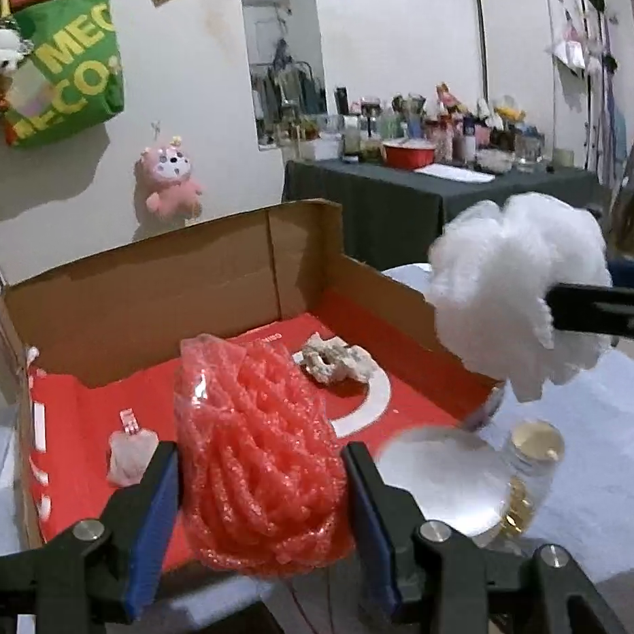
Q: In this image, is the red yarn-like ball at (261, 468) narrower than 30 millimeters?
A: no
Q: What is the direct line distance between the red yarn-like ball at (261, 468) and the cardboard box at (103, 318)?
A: 339 millimeters
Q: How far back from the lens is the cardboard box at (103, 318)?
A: 396 millimeters
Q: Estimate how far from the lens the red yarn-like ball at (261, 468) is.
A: 101 millimeters
